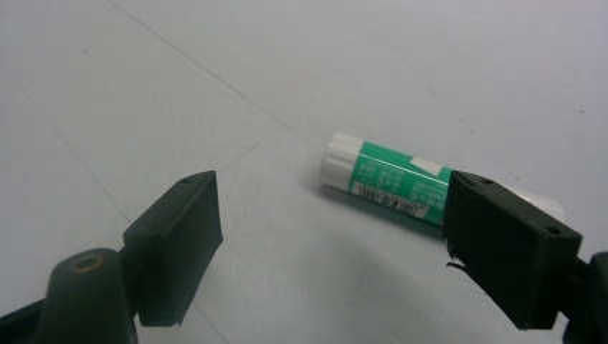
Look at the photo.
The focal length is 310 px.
Which one is closer to the lens, the spot at pixel <277, 58> or the glue stick located at <387, 181>, in this image?
glue stick located at <387, 181>

From the camera, how far is the spot at pixel <585, 250>? (in meters) Round it. Number only.
0.14

Distance from the spot at pixel <568, 98> to the glue stick located at <387, 181>? (in meters) Round it. Number only.
0.16

Straight-line distance, the spot at pixel <277, 58> to the spot at pixel <192, 212>? (in meters) Round it. Number only.
0.16

Compare the spot at pixel <578, 16> with the spot at pixel <568, 98>: which one is closer to the camera?
spot at pixel <568, 98>

Estimate depth: the spot at pixel <157, 69>. (in meters) Round it. Number only.
0.21

